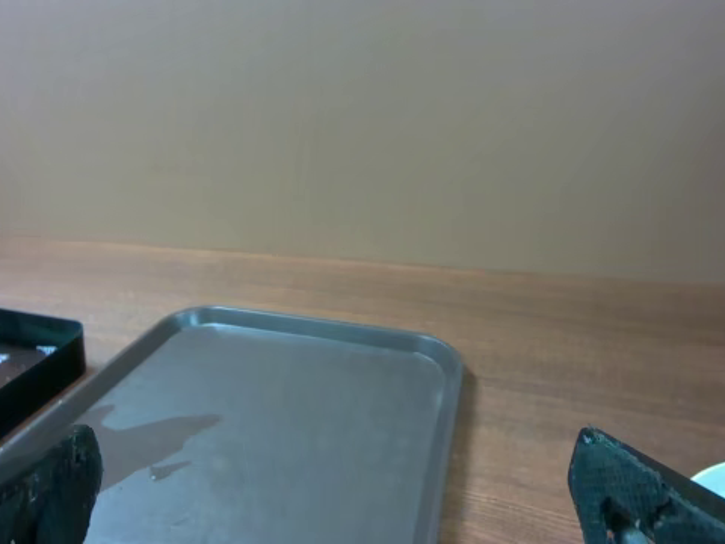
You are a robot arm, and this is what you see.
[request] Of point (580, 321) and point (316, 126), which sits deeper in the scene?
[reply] point (316, 126)
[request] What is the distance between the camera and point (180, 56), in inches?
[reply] 23.0
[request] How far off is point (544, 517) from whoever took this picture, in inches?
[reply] 11.8
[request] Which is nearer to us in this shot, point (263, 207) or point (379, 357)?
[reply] point (379, 357)
